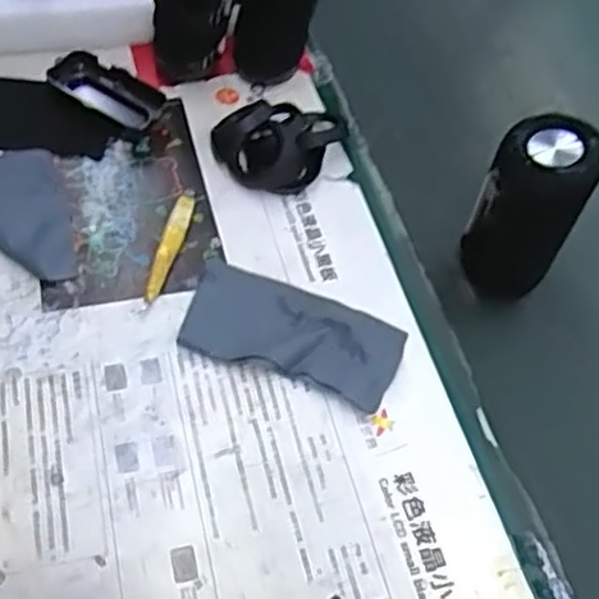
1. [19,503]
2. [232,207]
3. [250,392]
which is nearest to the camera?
[19,503]

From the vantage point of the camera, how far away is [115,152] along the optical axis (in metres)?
0.626

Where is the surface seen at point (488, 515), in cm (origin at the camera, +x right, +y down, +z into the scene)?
(11.8, 13.7, 50.5)

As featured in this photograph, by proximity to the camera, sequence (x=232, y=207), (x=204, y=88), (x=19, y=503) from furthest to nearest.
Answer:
(x=204, y=88) → (x=232, y=207) → (x=19, y=503)

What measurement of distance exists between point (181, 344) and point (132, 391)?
0.161 ft

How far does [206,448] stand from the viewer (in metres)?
0.500

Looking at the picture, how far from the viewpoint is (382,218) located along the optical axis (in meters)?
0.617

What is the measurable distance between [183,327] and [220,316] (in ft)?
0.094

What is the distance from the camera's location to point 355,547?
0.480 m

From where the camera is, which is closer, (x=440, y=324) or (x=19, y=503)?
(x=19, y=503)

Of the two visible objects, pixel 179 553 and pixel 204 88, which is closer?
pixel 179 553

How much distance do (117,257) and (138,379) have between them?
4.22 inches

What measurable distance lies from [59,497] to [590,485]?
354mm

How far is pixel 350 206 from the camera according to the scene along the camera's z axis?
0.623 m

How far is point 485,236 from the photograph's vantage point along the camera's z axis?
0.569 m

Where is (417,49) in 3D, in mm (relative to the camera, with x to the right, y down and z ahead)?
(187, -402, 1196)

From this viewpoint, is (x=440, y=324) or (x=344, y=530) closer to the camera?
(x=344, y=530)

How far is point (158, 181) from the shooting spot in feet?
2.039

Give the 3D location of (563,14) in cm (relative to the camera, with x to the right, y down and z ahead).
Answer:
(42.2, -46.2, 123.3)

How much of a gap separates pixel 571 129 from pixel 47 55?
46.6cm

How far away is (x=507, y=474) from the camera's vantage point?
52.2 cm

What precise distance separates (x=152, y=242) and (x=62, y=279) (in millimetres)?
78

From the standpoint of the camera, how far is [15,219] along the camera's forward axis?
1.820ft
